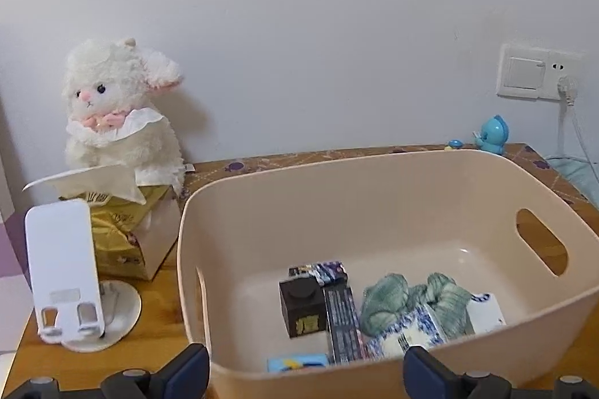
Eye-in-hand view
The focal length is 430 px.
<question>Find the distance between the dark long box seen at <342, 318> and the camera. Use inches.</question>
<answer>13.8 inches.</answer>
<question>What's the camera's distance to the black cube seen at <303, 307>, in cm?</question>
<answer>33.7 centimetres.</answer>
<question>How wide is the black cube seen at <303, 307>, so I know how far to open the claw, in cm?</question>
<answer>3.5 centimetres.</answer>
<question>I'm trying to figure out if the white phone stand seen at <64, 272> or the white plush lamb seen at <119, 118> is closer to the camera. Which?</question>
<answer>The white phone stand.</answer>
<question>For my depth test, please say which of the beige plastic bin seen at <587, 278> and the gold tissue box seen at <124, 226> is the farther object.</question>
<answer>The gold tissue box.</answer>
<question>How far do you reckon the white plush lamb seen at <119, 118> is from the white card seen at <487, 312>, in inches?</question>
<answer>17.3 inches.</answer>
